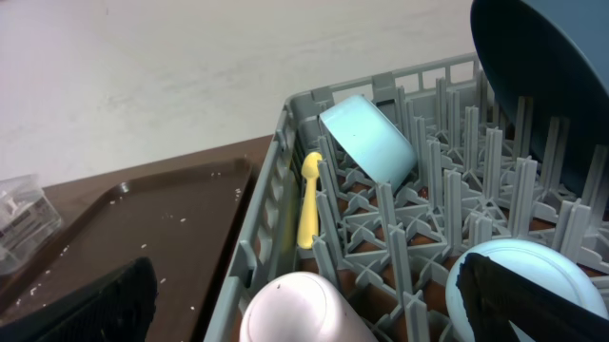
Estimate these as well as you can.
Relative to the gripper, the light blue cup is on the right.
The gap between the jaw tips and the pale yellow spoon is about 9 inches.
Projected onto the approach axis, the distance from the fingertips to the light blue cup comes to 9 inches.
